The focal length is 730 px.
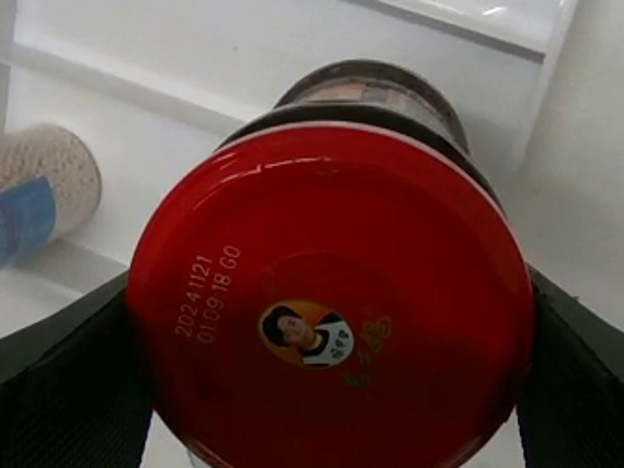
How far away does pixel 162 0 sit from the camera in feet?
1.157

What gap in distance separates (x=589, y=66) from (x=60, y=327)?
26.5 centimetres

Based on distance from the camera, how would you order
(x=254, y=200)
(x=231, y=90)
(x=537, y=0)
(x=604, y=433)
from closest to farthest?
(x=604, y=433)
(x=254, y=200)
(x=537, y=0)
(x=231, y=90)

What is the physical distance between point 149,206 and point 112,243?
35mm

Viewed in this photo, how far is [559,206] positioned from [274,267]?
9.71 inches

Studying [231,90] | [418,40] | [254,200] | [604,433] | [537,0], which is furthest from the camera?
[231,90]

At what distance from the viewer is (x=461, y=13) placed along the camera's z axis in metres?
0.309

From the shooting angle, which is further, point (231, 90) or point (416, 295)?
point (231, 90)

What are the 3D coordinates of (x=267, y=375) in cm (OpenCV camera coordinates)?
(-0.7, 2.3, 12.1)

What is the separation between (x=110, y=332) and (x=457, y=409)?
55 mm

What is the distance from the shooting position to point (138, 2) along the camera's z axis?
1.172ft

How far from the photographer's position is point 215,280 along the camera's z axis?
4.56 inches

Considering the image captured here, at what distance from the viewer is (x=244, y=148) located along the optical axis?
0.110 metres

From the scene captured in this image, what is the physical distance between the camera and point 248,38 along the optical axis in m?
0.345

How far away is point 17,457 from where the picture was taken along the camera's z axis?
0.277ft

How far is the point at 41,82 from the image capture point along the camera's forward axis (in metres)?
0.391

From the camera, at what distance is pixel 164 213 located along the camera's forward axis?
0.115m

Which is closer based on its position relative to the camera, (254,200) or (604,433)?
(604,433)

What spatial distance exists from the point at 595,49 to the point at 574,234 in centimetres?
8.5

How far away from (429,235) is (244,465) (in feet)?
0.170

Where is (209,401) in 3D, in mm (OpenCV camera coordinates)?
(-17, 27, 124)

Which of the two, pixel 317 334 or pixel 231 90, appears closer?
pixel 317 334

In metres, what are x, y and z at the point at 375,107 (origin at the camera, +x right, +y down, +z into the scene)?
(0.011, -0.022, 0.125)
